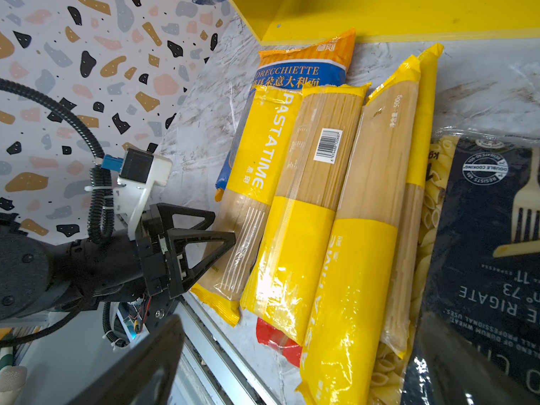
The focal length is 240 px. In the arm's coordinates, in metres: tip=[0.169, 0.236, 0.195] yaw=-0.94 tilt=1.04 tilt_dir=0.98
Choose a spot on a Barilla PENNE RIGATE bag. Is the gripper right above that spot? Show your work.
Barilla PENNE RIGATE bag: pixel (520, 236)
Where the gripper would land: (371, 323)
Error right in the image: about 0.107 m
Error up in the image: about 0.050 m
Image right, in the arm's axes = (cos(yaw), sin(yaw)) = (cos(-0.94), sin(-0.94)) = (0.590, -0.808)
Image up, in the arm's axes = (-sin(yaw), cos(yaw)) = (0.808, 0.590)
Move = error right * image right + error up * image up = 0.107 * (0.590, -0.808) + 0.050 * (0.808, 0.590) = (0.104, -0.057) m
Target = tip + move = (0.169, 0.236) + (0.104, -0.057) = (0.273, 0.179) m
Distance to move = sqrt(0.104^2 + (-0.057)^2) = 0.119 m
Lined up (within 0.02 m)? 0.119 >= 0.02, so no
